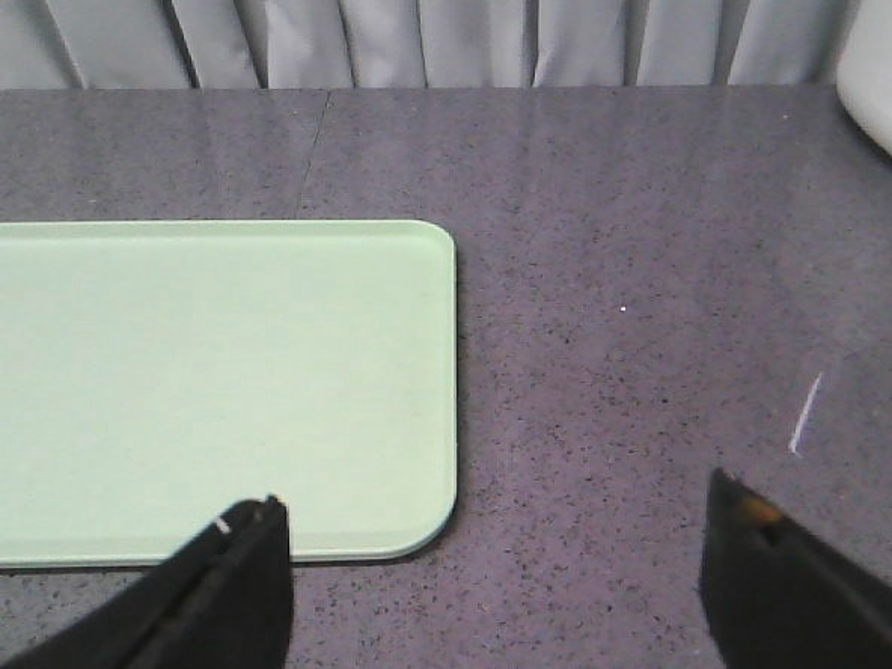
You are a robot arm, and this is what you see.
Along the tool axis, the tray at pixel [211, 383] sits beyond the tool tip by 286 millimetres.
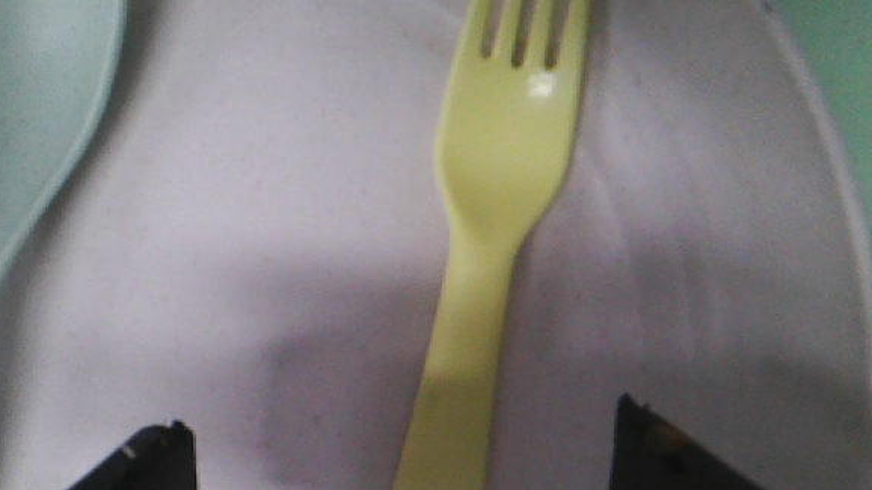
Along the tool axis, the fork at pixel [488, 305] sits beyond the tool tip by 30 millimetres.
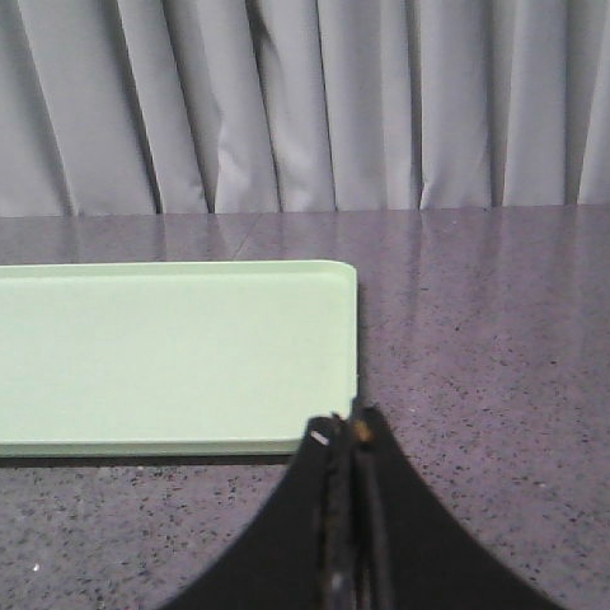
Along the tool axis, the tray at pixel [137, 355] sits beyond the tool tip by 257 millimetres.
